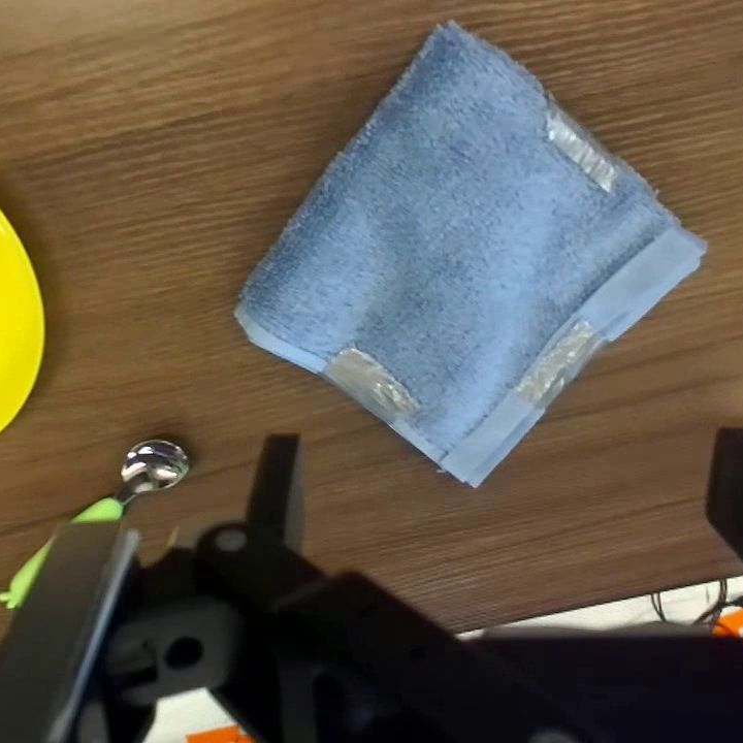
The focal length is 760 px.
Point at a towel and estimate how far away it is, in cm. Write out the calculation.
Location: (482, 249)
Edges: (365, 405), (581, 128)
Size in pixels = sqrt((581 - 365)**2 + (405 - 128)**2) = 351 px
Physical size ~ 17.0 cm
Distance = focal length * physical size / size in pixels = 760 * 17.0 / 351 = 36.8 cm
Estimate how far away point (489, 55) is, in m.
0.32
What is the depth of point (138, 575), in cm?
11.0
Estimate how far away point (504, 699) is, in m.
0.07
